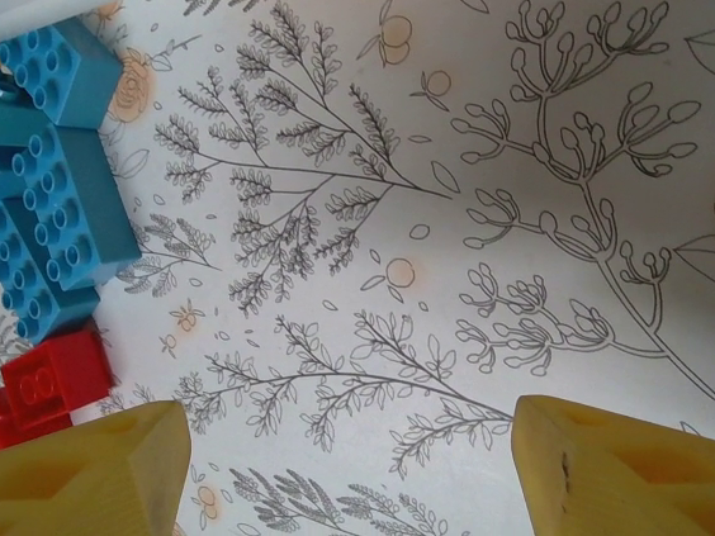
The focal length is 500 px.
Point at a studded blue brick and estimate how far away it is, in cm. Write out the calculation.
Pixel: (60, 62)
Edge pixels: (35, 99), (95, 38)
Apparent size = sqrt((95 - 35)^2 + (99 - 38)^2) = 86 px
True size: about 3.4 cm
Depth = focal length * true size / apparent size = 500 * 3.4 / 86 = 19.8 cm
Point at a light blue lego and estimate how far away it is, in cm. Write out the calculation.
Pixel: (71, 194)
Edge pixels: (46, 128), (100, 283)
Apparent size = sqrt((100 - 46)^2 + (283 - 128)^2) = 164 px
True size: about 6.7 cm
Depth = focal length * true size / apparent size = 500 * 6.7 / 164 = 20.4 cm
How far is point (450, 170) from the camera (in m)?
0.136
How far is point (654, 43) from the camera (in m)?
0.110
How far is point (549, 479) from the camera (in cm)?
7.9
